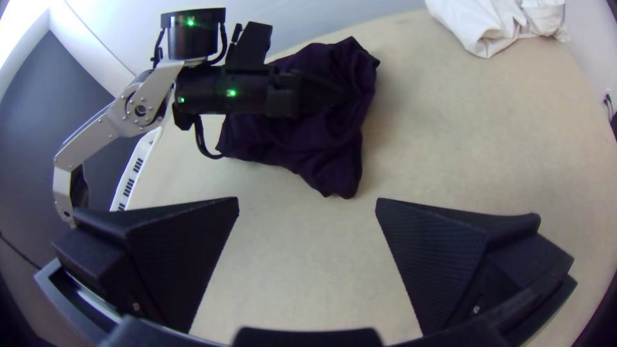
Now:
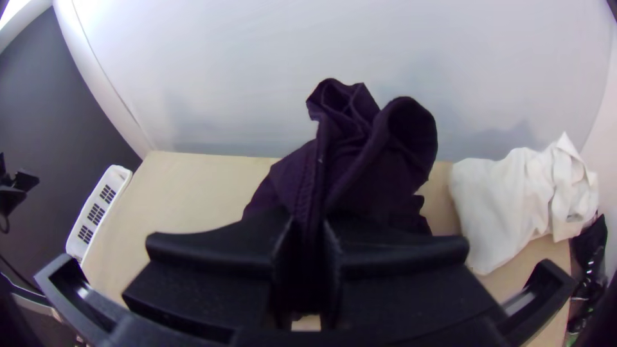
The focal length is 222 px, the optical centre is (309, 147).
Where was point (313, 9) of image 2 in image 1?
out of view
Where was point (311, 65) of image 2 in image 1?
out of view
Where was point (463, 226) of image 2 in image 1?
[447, 27]
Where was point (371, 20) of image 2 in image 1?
out of view
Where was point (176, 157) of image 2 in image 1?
hidden
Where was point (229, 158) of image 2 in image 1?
hidden
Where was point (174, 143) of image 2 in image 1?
hidden
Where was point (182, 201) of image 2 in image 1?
hidden
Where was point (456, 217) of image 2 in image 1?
[445, 31]
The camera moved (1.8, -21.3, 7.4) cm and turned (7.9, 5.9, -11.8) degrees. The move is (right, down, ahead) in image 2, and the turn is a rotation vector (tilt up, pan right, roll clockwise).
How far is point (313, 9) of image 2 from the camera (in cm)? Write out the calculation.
Same point in image 1: out of view, so can't triangulate
Estimated depth ~ 33.7 cm
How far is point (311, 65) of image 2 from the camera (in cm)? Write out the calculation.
Same point in image 1: out of view, so can't triangulate
Estimated depth ~ 42.7 cm
